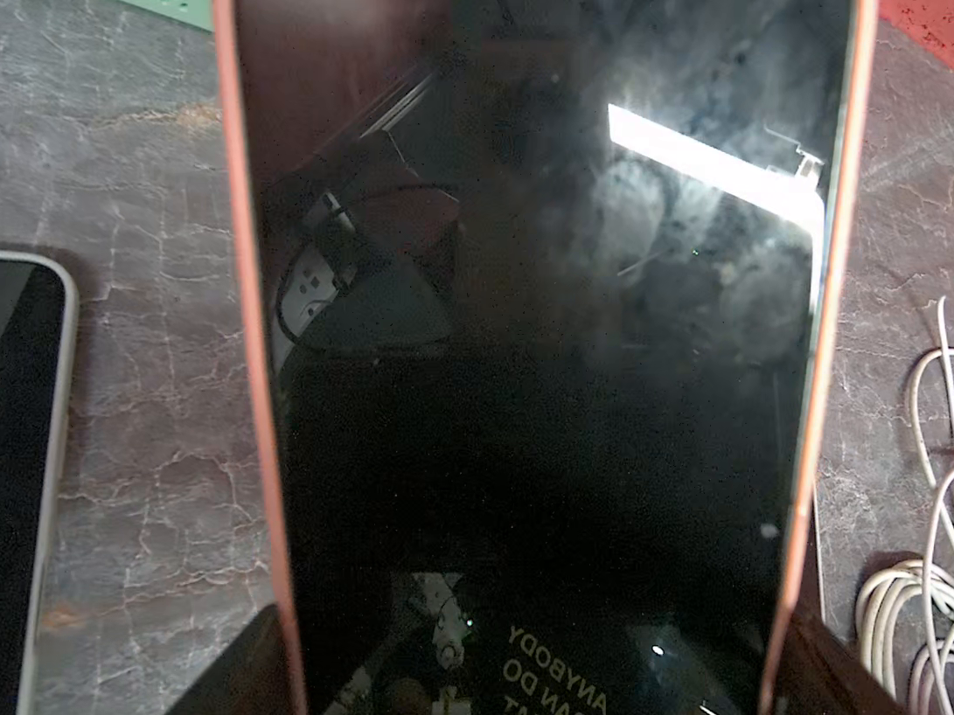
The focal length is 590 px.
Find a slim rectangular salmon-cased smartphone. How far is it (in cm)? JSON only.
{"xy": [546, 65], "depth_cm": 6.7}
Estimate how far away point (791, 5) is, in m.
0.065
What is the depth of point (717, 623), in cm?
8.4
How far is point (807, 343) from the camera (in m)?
0.077
